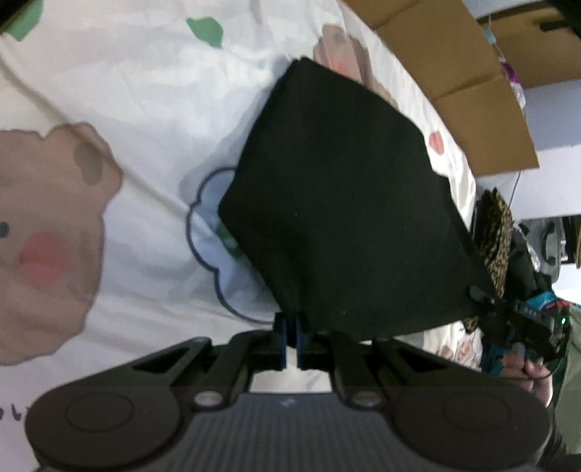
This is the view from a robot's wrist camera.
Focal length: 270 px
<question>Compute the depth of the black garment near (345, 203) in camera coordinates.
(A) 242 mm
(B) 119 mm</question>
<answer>(A) 242 mm</answer>
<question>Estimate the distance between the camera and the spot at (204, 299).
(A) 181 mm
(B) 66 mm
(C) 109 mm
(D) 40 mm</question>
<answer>(A) 181 mm</answer>
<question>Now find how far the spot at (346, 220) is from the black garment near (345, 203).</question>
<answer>16 mm</answer>
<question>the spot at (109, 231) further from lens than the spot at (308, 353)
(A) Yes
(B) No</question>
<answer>(A) Yes</answer>
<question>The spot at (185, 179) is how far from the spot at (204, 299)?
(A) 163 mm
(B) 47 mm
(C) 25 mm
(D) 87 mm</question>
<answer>(D) 87 mm</answer>
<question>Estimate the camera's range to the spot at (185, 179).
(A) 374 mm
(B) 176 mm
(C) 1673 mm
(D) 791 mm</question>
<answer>(B) 176 mm</answer>
